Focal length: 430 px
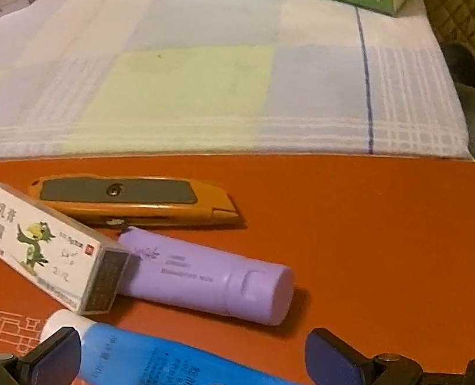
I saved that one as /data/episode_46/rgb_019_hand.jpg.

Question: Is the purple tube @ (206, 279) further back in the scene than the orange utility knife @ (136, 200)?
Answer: no

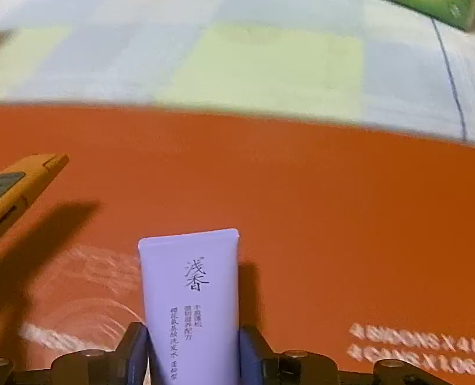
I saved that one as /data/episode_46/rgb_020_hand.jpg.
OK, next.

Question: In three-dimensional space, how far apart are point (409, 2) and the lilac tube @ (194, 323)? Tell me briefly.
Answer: Somewhere around 41.5 centimetres.

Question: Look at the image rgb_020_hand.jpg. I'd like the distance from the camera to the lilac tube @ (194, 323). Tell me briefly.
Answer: The depth is 14.0 centimetres.

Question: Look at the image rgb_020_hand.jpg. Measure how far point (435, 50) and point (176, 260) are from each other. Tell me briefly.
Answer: Roughly 32.6 centimetres.

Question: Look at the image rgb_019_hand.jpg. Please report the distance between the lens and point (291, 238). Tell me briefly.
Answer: Approximately 24.3 centimetres.

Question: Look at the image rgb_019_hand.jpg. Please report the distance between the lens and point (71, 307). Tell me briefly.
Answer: Depth: 20.4 centimetres.

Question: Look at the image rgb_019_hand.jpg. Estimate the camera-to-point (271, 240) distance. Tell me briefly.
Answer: 24.3 centimetres.

